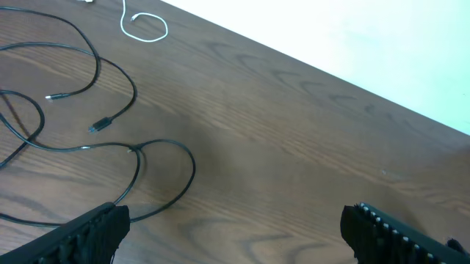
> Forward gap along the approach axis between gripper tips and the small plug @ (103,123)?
0.337 meters
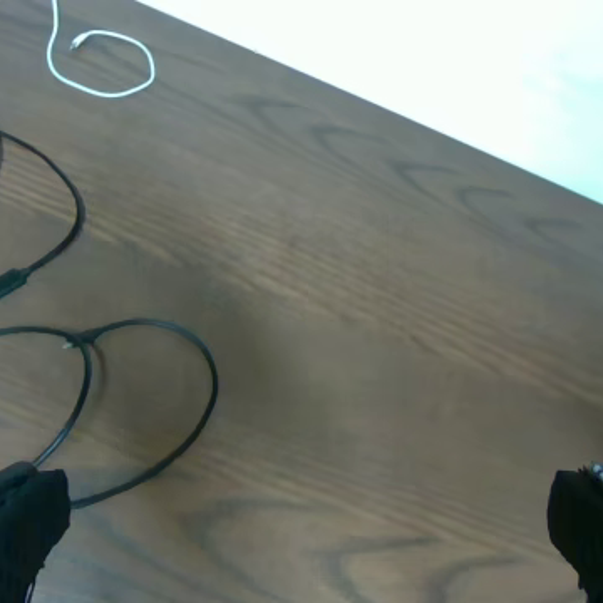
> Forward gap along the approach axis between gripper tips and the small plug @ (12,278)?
0.340 meters
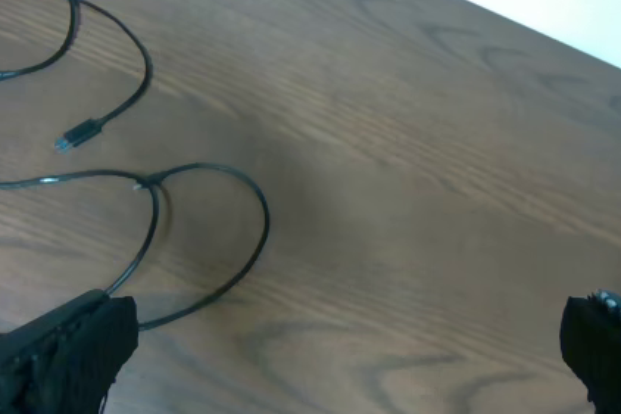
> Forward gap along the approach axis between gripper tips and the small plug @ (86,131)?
0.337 meters
